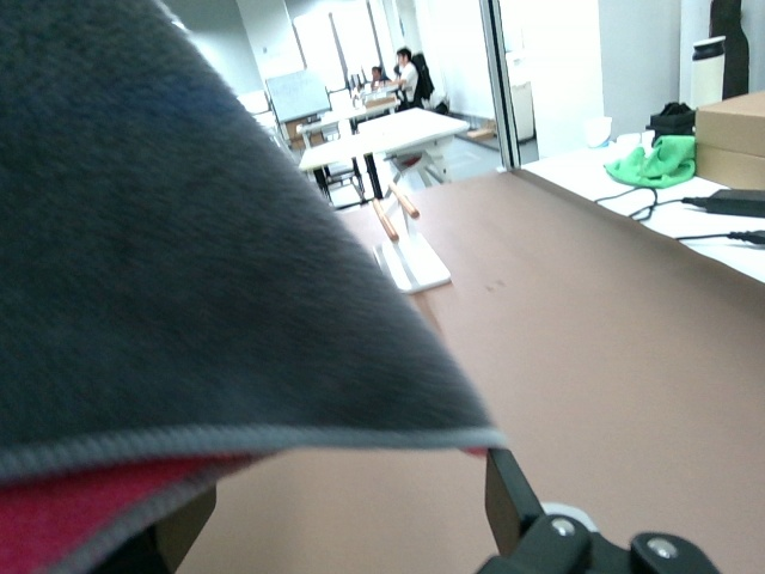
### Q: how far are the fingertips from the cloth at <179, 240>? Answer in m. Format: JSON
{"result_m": 0.096}

